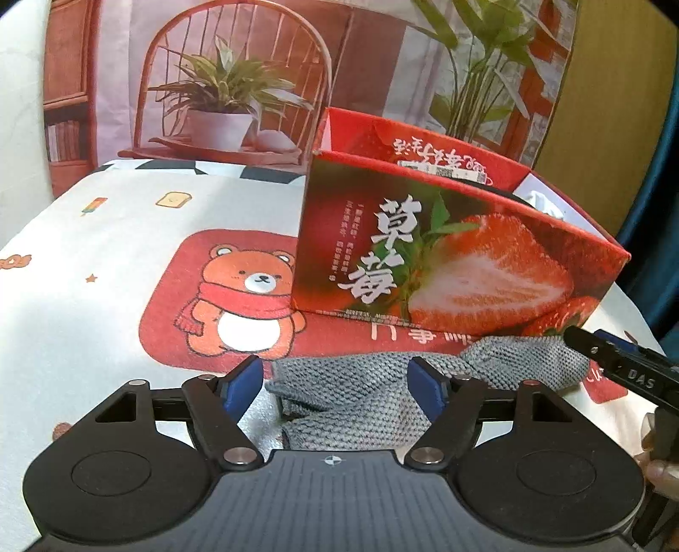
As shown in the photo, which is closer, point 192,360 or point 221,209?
point 192,360

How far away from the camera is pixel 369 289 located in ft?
0.752

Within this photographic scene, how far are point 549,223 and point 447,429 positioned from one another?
189 mm

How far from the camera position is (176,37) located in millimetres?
413

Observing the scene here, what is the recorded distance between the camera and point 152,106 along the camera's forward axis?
0.502 m

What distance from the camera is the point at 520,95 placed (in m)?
0.502

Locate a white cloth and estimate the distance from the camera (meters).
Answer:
(127, 238), 0.274 meters

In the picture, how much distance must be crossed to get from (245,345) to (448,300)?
6.03 inches

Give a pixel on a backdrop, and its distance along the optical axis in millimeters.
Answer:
(220, 76), 486 millimeters

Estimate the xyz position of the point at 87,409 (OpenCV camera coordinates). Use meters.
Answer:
(-0.151, 0.076, 0.139)

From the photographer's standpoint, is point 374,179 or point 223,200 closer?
point 374,179

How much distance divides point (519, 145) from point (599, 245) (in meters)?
0.519

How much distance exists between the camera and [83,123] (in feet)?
1.584

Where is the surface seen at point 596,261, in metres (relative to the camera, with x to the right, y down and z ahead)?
(0.225, -0.020, 0.201)

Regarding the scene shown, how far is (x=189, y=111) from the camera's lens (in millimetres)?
525

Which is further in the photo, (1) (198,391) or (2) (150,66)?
(2) (150,66)

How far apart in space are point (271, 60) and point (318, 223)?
19.03 inches

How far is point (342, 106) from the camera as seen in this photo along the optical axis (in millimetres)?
545

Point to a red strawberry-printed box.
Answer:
(445,271)

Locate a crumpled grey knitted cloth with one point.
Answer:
(360, 395)

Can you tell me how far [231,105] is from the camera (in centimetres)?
52.7
